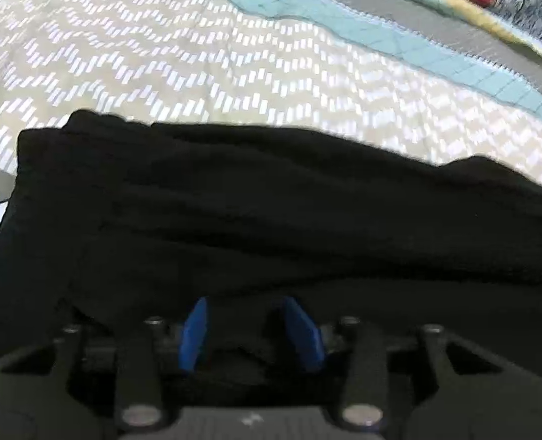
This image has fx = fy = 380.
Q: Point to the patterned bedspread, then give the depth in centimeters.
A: [142, 72], 25.1 cm
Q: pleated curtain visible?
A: no
